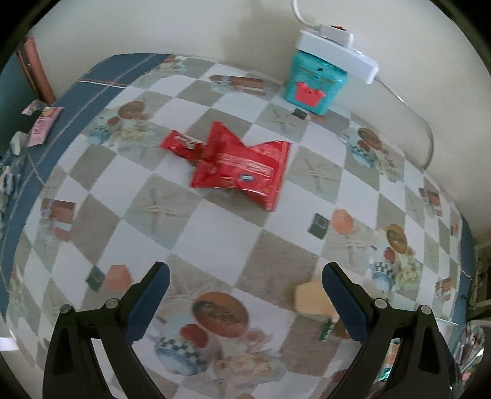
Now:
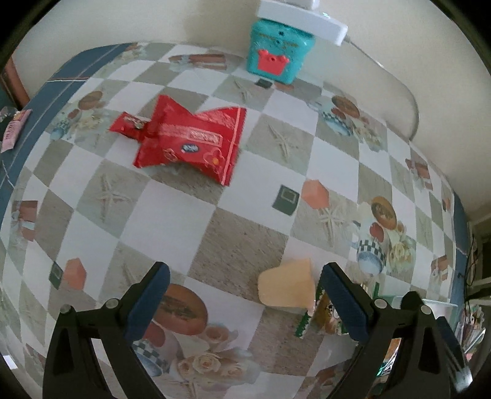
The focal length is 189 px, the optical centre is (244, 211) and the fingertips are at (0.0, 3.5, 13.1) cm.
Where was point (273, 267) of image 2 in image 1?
[306, 282]
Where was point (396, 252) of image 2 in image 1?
[405, 273]
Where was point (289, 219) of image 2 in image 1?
[320, 242]
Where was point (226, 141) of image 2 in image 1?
[275, 173]
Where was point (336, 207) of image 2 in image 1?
[358, 233]
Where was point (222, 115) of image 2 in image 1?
[272, 149]
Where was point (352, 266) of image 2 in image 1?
[367, 283]
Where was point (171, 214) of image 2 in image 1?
[222, 232]
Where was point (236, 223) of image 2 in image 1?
[278, 244]
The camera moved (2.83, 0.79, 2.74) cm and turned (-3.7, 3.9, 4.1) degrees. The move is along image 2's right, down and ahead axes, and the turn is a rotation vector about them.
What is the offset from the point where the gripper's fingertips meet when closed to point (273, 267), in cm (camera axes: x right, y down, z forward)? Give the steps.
In image 1: (306, 282)
Lens distortion: too large to triangulate
Depth ~ 14.5 cm
Right of the camera ~ 2.3 cm
Down from the camera ~ 4.5 cm
From the fingertips = (right, down, depth) - fingertips = (2.3, 4.5, 14.5) - (0.0, 3.5, 13.1) = (2.3, 1.0, 1.4) cm
Between the fingers? maybe
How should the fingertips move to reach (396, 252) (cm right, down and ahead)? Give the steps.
In image 1: (405, 273)
Lens distortion: too large to triangulate
Depth ~ 16.9 cm
Right of the camera ~ 18.4 cm
Down from the camera ~ 5.0 cm
From the fingertips = (right, down, depth) - fingertips = (18.4, 5.0, 16.9) - (0.0, 3.5, 13.1) = (18.4, 1.5, 3.8) cm
Between the fingers? no
